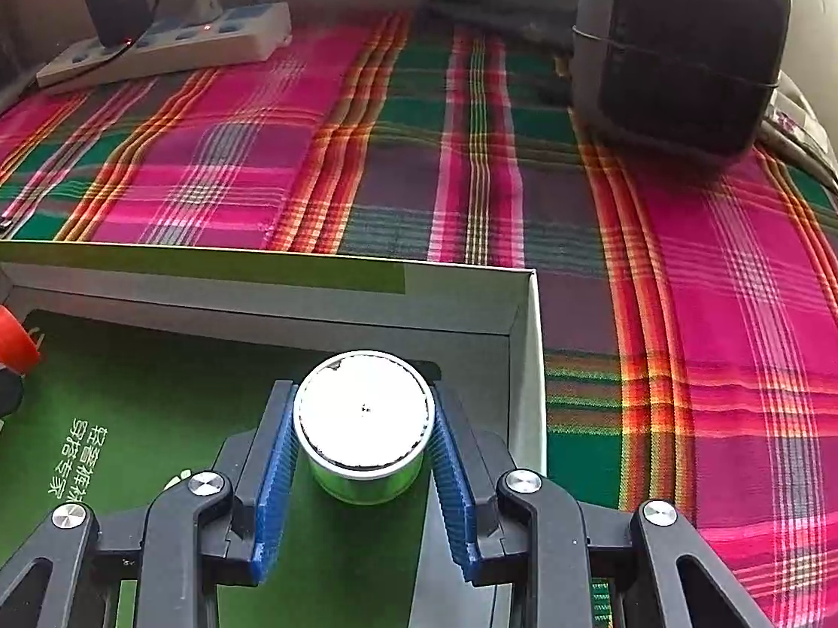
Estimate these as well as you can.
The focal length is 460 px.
From the camera's spot, on which side of the white lid should I tell someone to look for the dark speaker, left or right?
1) right 2) left
1
First claim: the white lid is closer to the camera than the dark speaker. Second claim: the dark speaker is closer to the camera than the white lid. Which should be accepted, the second claim or the first claim?
1) the first claim 2) the second claim
1
Sweeping your eyes right to left across the picture, which one do you see second, the white lid or the dark speaker?
1) the dark speaker 2) the white lid
2
If the camera fired its flash, would the white lid catch less of that light than the dark speaker?
1) yes 2) no
2
